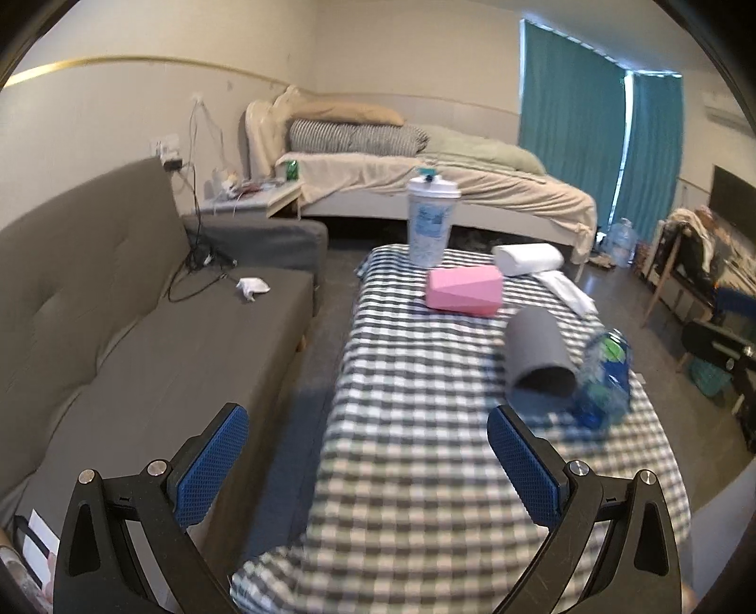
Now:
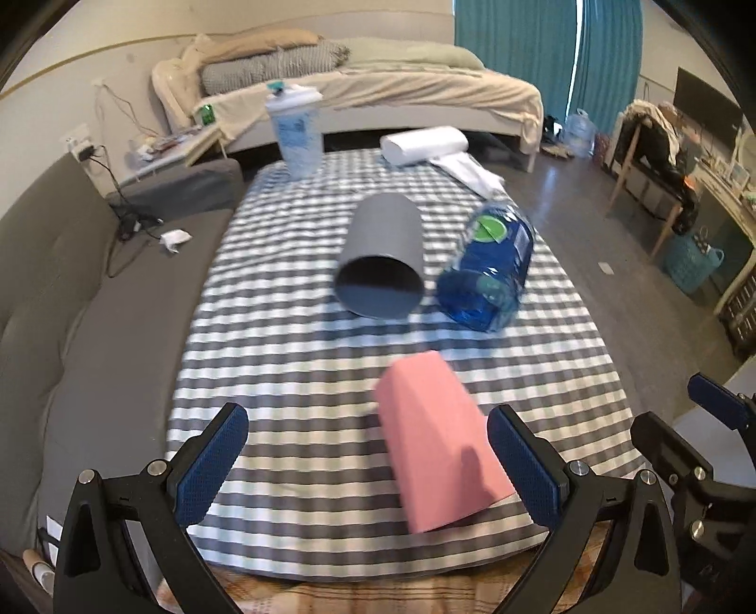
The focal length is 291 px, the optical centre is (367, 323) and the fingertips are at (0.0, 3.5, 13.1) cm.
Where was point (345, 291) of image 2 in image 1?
[515, 391]
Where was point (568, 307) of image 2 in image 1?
[645, 414]
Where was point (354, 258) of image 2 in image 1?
[540, 365]
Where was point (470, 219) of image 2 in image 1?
[592, 339]
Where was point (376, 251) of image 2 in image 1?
[558, 362]
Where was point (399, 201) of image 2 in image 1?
[550, 319]
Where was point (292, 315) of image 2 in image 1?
[457, 404]
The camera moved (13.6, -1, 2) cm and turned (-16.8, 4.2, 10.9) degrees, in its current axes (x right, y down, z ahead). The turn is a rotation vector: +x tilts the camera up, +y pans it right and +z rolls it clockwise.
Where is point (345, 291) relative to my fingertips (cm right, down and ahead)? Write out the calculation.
Same point in image 1: (515, 391)
Lens distortion: too large to triangulate
Estimated depth ≈ 23.9 cm
Right of the camera = (x - centre x) * depth / focal length = (345 - 367) * 23.9 / 291 = -1.8 cm
Down from the camera = (y - centre y) * depth / focal length = (291 - 323) * 23.9 / 291 = -2.6 cm
Offset = (right, down, depth) - fingertips = (-1.8, -2.6, 23.9) - (0.0, 3.5, 13.1) = (-1.8, -6.1, 10.8) cm
If I closed now, would that point be between the fingertips? no
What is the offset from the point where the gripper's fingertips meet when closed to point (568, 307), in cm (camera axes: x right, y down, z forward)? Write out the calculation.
Same point in image 1: (645, 414)
Lens distortion: too large to triangulate
Estimated depth ≈ 24.0 cm
Right of the camera ≈ 20.1 cm
Down from the camera ≈ -1.6 cm
Offset = (right, down, depth) - fingertips = (20.1, -1.6, 24.0) - (0.0, 3.5, 13.1) = (20.1, -5.1, 10.9) cm
If I closed now, would that point be between the fingertips? no
